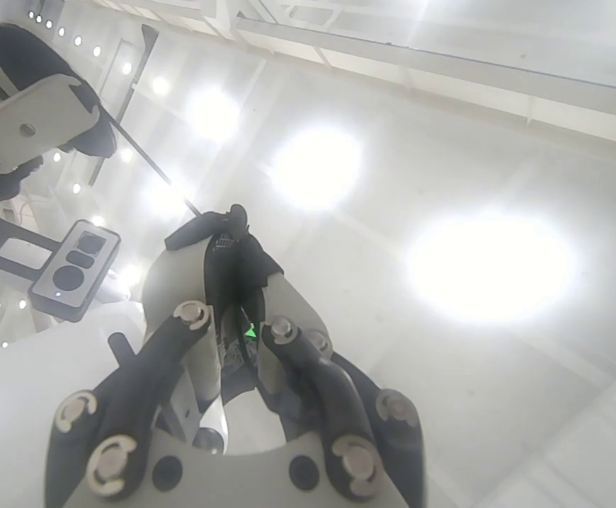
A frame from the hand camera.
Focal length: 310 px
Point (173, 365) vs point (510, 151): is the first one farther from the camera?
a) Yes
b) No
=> b
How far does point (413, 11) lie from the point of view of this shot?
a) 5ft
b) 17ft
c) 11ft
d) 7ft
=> c
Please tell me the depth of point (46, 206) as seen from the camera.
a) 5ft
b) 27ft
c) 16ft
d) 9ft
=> c
